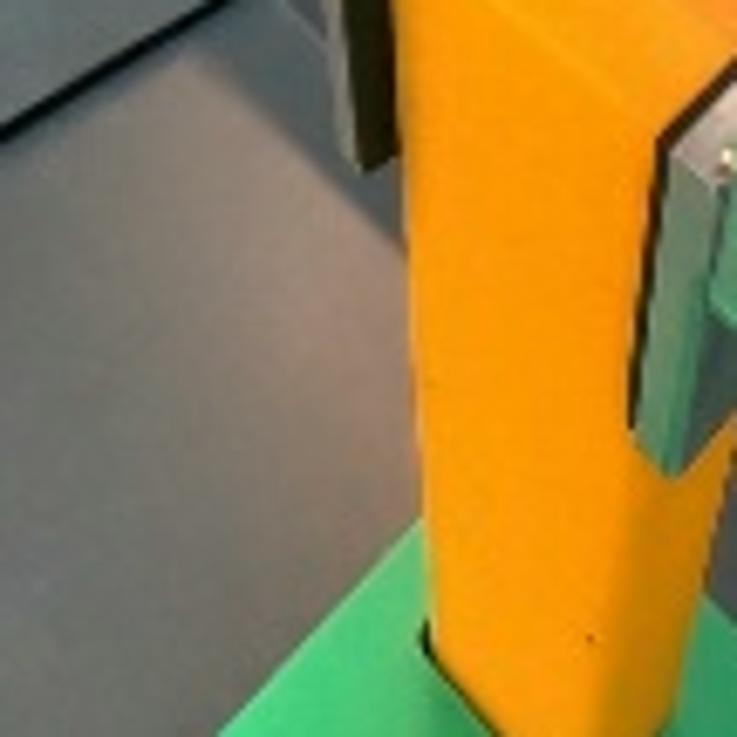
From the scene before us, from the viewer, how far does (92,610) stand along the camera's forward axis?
0.31 m

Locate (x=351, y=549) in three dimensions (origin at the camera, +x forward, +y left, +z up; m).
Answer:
(0.317, 0.005, -0.040)

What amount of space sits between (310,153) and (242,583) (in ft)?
0.46

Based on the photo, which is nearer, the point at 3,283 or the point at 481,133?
the point at 481,133

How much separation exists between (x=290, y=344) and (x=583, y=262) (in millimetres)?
234

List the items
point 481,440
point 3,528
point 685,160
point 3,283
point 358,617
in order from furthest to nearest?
point 3,283, point 3,528, point 358,617, point 481,440, point 685,160

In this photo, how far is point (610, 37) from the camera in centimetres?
11.7

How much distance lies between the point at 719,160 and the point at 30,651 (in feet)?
0.83

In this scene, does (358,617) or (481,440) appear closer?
(481,440)

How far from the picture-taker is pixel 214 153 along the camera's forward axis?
0.41 metres

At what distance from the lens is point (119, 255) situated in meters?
0.38

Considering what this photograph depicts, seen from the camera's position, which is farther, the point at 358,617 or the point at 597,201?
the point at 358,617

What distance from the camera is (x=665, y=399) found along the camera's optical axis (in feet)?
0.41

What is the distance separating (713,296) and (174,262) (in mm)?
287

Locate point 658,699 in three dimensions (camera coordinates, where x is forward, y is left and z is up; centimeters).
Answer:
(21.1, -5.9, -5.1)

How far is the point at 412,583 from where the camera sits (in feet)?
0.83

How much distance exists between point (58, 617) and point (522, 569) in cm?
17.6

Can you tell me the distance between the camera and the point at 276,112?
41.8 cm

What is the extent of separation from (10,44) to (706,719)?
0.32m

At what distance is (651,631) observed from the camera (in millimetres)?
185

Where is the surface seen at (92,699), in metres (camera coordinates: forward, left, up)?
(0.300, 0.076, -0.069)

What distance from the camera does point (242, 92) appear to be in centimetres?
42.4

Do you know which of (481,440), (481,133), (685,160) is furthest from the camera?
(481,440)
